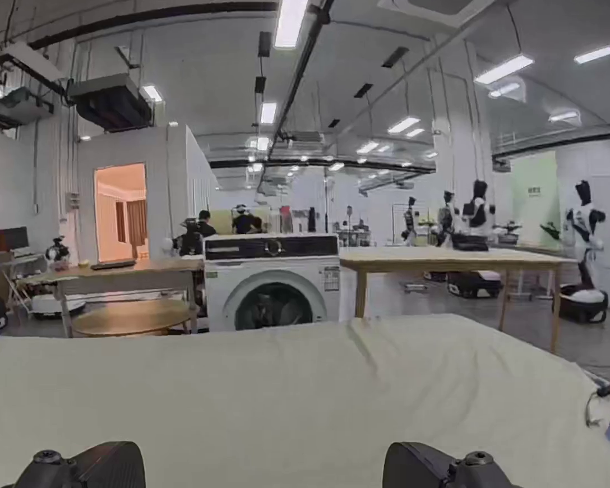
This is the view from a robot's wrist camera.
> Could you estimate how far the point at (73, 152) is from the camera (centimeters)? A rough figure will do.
515 cm.
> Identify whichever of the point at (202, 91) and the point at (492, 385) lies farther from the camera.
The point at (202, 91).
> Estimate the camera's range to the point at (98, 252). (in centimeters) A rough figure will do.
557 cm.
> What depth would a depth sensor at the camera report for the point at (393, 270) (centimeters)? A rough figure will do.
142 cm.
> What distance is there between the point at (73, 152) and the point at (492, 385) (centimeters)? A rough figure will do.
711 cm.
